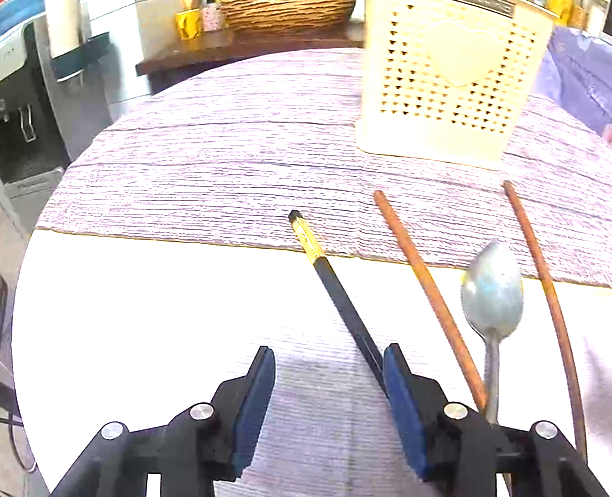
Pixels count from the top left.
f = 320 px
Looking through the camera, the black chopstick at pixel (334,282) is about 0.157 m away.
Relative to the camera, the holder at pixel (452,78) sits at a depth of 0.184 m.
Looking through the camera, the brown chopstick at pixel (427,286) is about 0.153 m away.
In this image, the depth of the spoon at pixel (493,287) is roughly 0.138 m.
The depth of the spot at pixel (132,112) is 0.343 m.
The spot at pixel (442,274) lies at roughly 0.162 m from the camera.
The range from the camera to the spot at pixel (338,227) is 0.188 m.
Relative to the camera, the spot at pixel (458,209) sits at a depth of 0.199 m.
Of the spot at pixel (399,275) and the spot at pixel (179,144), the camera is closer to the spot at pixel (399,275).
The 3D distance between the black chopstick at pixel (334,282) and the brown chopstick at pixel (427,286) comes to 0.049 m.
